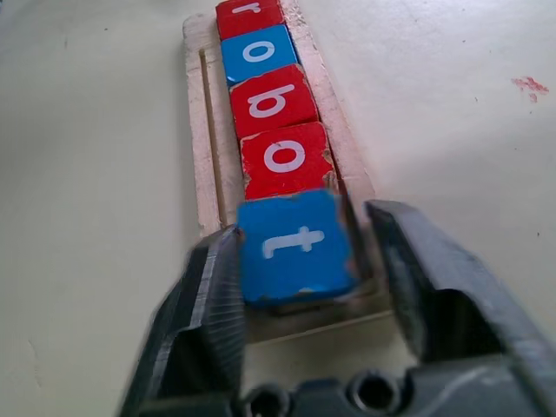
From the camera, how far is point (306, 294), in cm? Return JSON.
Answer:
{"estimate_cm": 9}
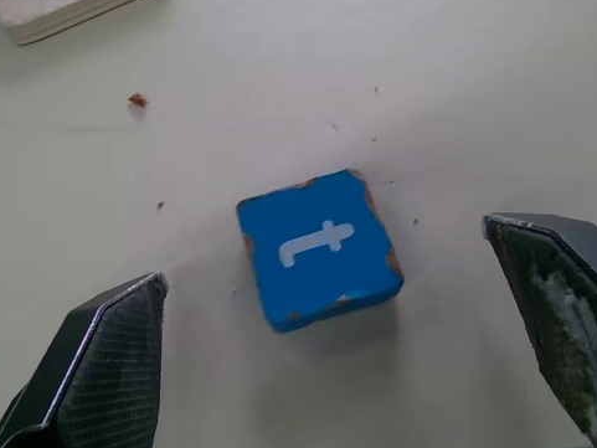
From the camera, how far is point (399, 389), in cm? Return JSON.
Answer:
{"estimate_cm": 11}
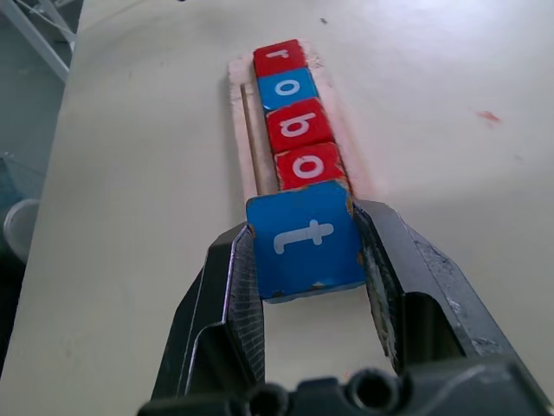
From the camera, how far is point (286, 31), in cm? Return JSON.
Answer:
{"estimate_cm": 24}
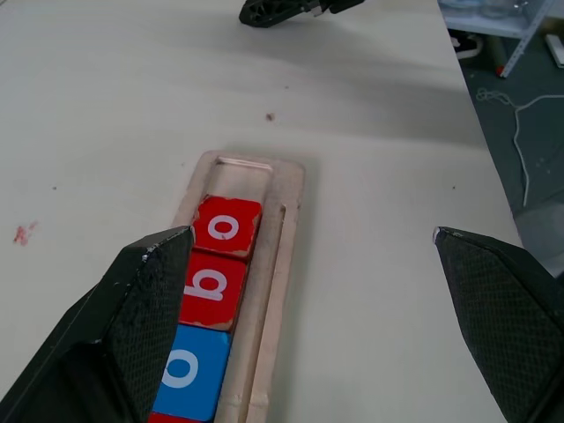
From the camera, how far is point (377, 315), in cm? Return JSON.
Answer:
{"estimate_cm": 15}
